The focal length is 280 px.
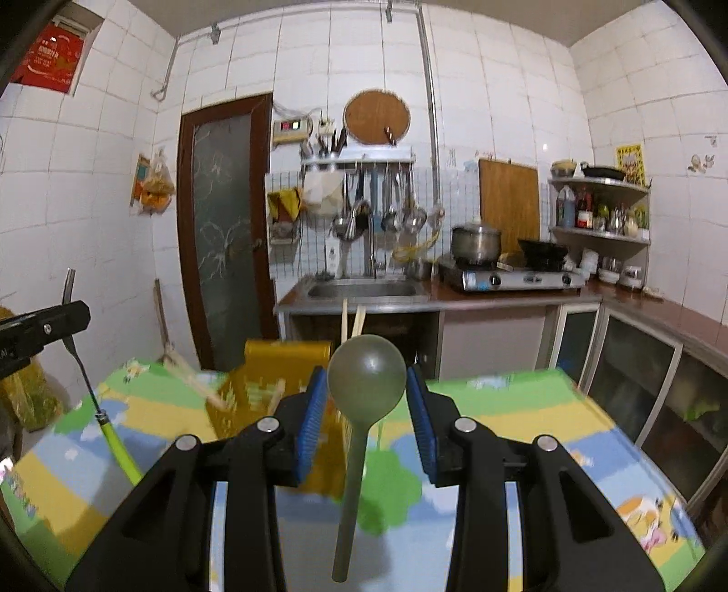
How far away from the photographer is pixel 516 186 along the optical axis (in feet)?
4.69

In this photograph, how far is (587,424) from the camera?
1.067 ft

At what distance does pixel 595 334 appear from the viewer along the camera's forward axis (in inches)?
42.26

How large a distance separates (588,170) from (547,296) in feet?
3.13

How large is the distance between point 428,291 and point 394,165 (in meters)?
0.70

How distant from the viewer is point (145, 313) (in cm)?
138.8

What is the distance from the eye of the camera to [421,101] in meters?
1.31

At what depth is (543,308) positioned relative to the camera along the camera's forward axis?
1107 mm

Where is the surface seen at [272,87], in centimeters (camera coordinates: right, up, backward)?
(-55.0, 125.2, -124.9)

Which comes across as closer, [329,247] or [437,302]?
[437,302]

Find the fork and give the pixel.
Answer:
(84, 378)

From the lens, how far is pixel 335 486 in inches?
10.41

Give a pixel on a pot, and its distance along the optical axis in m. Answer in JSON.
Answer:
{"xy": [476, 242], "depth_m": 1.142}

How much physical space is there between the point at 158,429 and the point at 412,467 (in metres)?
0.41

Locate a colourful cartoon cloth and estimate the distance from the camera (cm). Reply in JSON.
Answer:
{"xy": [501, 410], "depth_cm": 40.9}

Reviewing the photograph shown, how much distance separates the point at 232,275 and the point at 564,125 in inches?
98.04

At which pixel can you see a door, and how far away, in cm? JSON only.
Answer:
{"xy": [223, 228], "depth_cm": 148.1}

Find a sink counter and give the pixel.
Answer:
(364,292)

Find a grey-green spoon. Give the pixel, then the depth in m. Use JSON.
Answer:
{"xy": [366, 380], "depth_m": 0.115}

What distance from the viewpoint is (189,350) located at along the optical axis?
1.66 metres

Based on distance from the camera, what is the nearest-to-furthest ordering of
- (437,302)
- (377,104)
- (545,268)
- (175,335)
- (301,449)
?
(301,449) → (437,302) → (545,268) → (377,104) → (175,335)

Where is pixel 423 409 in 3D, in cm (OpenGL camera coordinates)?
(1.9, -3.7, -8.8)
